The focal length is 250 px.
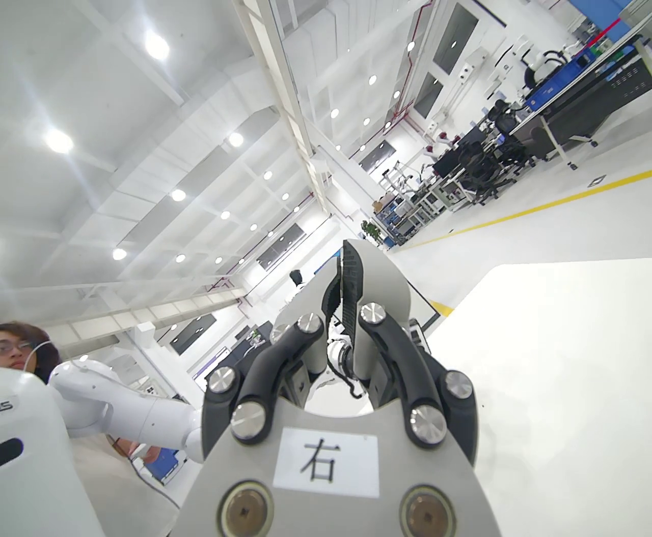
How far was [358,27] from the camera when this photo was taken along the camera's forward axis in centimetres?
358.4

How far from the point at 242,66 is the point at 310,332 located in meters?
3.910

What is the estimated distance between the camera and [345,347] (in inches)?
15.74

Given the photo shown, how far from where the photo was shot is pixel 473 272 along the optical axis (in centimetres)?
253.5

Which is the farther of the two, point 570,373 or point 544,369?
point 544,369

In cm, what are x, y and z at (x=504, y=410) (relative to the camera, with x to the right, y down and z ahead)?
(23.0, 20.7, 30.5)

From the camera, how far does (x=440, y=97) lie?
227.76 inches

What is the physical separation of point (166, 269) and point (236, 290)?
6.026 ft

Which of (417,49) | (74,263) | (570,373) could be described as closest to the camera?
(570,373)

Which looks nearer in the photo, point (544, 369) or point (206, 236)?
point (544, 369)

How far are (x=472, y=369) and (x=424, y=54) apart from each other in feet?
23.500

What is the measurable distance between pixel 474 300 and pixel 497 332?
0.491ft

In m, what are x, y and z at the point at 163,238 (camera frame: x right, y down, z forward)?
(-2.956, -0.278, 4.180)

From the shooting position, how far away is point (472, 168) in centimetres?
410.1

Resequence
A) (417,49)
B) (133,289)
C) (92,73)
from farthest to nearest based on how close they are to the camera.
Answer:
1. (417,49)
2. (133,289)
3. (92,73)

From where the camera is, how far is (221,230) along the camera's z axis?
17.415ft

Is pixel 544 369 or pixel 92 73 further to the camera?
pixel 92 73

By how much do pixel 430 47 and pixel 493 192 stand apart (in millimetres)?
3726

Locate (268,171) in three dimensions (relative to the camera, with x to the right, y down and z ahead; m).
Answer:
(-1.294, -1.764, 5.102)

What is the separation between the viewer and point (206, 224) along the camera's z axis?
4808 millimetres

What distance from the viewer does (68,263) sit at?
3018mm

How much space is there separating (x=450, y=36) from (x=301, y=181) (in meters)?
4.667

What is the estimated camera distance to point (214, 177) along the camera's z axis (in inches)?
160.12
